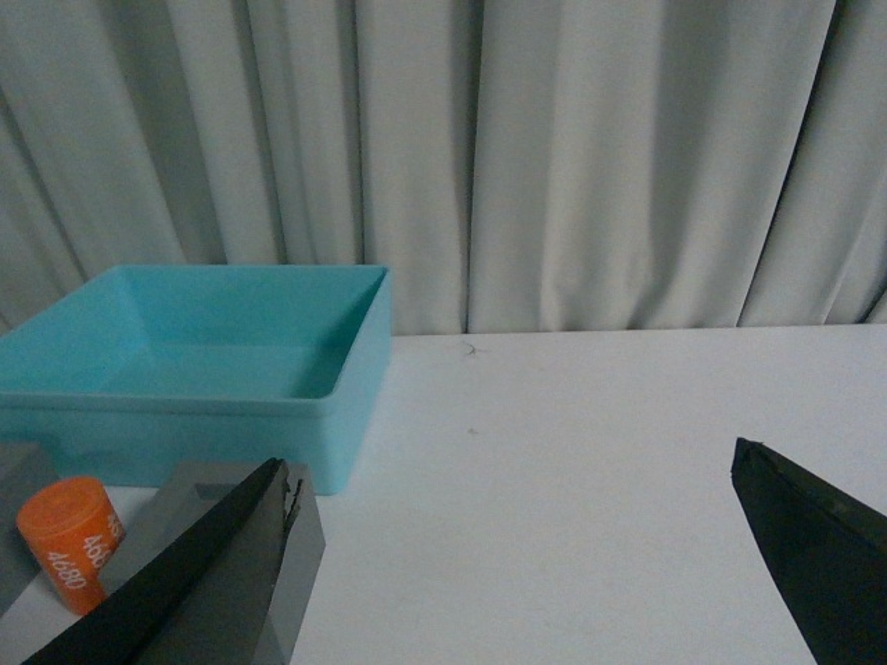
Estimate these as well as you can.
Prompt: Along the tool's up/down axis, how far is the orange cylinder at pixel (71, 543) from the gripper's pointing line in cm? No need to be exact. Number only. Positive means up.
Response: -19

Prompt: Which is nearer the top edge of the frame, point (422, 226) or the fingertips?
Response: point (422, 226)

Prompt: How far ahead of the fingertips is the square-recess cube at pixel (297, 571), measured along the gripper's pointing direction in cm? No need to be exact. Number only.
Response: 15

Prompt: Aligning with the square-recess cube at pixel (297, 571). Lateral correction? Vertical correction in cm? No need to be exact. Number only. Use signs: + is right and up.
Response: [-10, -23]

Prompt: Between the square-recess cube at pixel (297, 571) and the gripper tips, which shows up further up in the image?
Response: the gripper tips

